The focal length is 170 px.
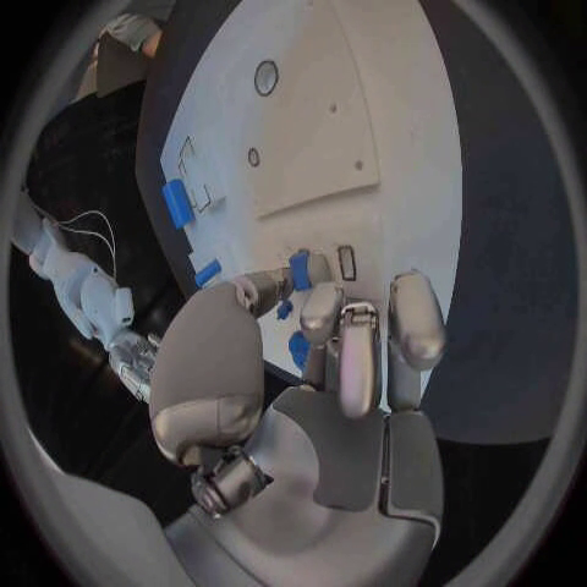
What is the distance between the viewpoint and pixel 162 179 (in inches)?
9.36

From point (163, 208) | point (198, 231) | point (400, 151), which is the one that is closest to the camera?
point (400, 151)

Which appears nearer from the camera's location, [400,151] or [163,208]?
[400,151]

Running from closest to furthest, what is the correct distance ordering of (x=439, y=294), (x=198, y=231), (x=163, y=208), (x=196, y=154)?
(x=439, y=294)
(x=196, y=154)
(x=198, y=231)
(x=163, y=208)

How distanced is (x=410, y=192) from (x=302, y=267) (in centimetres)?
8.6

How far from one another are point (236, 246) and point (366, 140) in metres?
0.163

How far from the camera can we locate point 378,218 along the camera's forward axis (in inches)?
3.81

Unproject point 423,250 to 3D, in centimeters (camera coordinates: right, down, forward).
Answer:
(8.5, -2.3, 8.9)

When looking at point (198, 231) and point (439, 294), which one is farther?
point (198, 231)

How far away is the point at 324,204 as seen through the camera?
0.114m

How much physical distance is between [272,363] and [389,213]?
303 millimetres

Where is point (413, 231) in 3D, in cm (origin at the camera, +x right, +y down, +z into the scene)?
(7.6, -3.2, 8.8)

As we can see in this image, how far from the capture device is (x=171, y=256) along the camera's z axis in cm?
39.0

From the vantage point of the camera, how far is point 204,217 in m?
0.205

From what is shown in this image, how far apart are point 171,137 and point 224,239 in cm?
16.5

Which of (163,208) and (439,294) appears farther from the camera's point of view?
(163,208)

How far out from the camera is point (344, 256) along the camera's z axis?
0.118 metres

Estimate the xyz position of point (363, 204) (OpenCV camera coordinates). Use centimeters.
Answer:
(4.5, -4.7, 9.9)

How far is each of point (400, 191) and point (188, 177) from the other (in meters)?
0.223

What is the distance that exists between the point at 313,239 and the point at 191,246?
26.4cm

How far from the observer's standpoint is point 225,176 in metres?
0.149

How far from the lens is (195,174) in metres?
0.153

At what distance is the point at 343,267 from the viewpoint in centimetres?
12.3
